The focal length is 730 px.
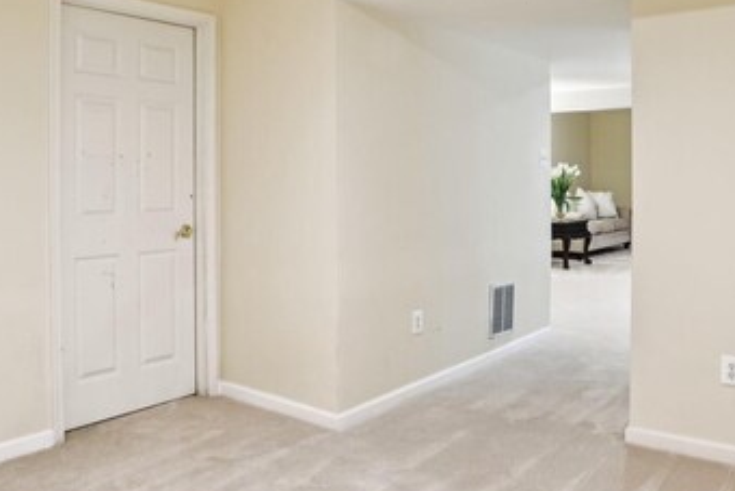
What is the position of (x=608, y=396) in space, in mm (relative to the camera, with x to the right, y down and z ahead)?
(1268, 786, 3836)

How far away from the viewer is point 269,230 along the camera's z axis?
12.1ft

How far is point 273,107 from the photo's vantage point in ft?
11.8

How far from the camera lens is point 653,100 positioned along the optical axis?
3053mm

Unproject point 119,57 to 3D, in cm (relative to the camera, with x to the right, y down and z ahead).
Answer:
(-117, -90, 347)

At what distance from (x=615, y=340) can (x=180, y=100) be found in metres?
3.27

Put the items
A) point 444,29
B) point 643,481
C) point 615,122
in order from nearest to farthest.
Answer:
point 643,481 < point 444,29 < point 615,122

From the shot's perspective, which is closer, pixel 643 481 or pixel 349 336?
pixel 643 481

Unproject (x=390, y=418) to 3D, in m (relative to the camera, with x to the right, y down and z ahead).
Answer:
(0.12, 0.83, 3.59)

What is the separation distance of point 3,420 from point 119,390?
1.90ft

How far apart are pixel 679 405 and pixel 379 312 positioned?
1434 millimetres

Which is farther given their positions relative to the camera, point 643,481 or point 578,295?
point 578,295

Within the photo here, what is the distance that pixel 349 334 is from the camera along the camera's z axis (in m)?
3.50

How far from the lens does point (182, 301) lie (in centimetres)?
385

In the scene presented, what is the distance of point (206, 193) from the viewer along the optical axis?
3.84 metres

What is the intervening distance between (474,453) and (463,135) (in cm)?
187

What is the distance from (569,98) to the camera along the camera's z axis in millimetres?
8032

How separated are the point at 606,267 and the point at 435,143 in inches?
214

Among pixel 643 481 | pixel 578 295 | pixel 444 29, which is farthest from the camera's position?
pixel 578 295

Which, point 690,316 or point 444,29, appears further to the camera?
point 444,29

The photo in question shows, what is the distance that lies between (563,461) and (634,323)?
2.27 feet

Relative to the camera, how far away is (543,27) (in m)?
3.90

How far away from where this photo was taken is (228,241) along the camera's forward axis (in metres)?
3.90
